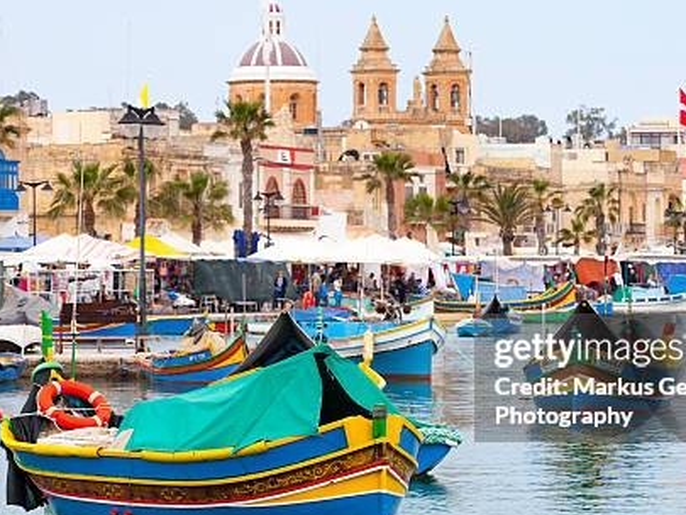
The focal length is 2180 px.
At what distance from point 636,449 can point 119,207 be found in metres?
43.5

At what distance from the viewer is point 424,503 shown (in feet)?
95.1

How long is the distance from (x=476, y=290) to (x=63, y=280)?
17067mm

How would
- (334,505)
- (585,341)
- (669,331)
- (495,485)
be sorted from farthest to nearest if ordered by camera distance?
(669,331) → (585,341) → (495,485) → (334,505)

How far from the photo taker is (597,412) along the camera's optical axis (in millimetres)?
37485

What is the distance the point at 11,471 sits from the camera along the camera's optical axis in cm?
2718

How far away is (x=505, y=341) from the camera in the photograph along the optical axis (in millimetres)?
61892

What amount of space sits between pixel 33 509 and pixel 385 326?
23.7m

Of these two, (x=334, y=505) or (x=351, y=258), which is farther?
(x=351, y=258)

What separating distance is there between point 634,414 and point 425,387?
9030mm

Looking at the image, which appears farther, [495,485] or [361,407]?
[495,485]

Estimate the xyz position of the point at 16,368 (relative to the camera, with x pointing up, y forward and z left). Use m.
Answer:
(-2.38, 46.81, 7.01)

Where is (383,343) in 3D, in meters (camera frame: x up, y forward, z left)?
(-1.89, 47.99, -0.90)

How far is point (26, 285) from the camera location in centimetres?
6611

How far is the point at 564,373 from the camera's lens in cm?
3562

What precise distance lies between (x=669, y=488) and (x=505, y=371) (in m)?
24.0

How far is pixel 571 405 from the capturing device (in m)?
36.7

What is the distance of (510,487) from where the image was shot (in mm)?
31111

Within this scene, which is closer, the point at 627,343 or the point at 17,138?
the point at 627,343

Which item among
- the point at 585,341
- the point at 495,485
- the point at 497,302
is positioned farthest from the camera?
the point at 497,302

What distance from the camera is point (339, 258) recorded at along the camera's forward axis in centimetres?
6426

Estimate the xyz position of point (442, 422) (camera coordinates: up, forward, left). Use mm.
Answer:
(-3023, 39811, -1829)

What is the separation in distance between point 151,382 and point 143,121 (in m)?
5.80
